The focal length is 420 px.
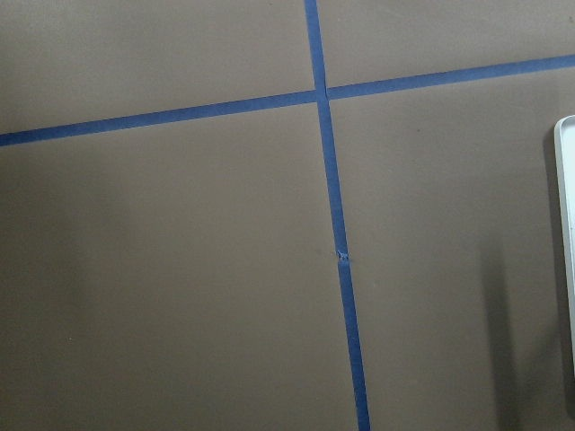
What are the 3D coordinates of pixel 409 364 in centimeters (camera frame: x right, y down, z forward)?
(10.1, 12.1, 34.6)

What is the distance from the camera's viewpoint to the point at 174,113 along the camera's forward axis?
34.3cm

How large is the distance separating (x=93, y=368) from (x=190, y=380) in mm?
83

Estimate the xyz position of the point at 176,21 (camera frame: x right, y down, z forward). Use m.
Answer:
(-0.091, -0.161, 0.340)

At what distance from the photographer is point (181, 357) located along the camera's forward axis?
35.1cm

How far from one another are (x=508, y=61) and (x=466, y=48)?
3.5cm

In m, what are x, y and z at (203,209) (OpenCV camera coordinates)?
(-0.070, -0.007, 0.346)

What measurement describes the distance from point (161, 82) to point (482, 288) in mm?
313

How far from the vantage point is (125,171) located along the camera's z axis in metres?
0.346

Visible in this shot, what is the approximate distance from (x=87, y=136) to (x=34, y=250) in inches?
4.18

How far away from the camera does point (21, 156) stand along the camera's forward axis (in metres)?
0.348

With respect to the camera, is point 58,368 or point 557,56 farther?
point 58,368

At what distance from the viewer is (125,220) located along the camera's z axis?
34.8 cm

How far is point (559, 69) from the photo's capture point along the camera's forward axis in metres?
0.333

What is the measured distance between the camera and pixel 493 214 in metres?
0.340

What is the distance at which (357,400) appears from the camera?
0.349 metres

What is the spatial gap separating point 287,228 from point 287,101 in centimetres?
10.4

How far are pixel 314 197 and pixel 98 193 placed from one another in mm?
179

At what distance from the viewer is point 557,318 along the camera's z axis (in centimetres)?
34.1
